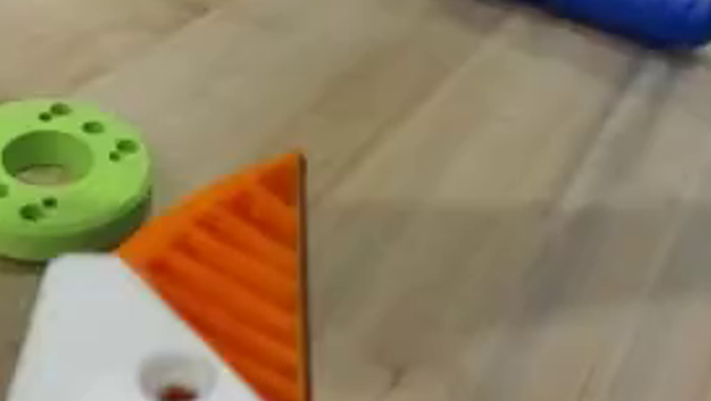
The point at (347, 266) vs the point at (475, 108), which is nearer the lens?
The point at (347, 266).

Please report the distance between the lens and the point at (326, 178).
0.453 meters.

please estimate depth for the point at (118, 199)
0.381 meters.

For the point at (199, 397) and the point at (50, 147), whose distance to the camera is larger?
The point at (50, 147).

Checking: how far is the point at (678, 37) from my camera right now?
0.605 meters.

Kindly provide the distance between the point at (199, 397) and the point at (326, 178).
0.323 meters.

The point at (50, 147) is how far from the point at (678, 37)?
0.397 meters.

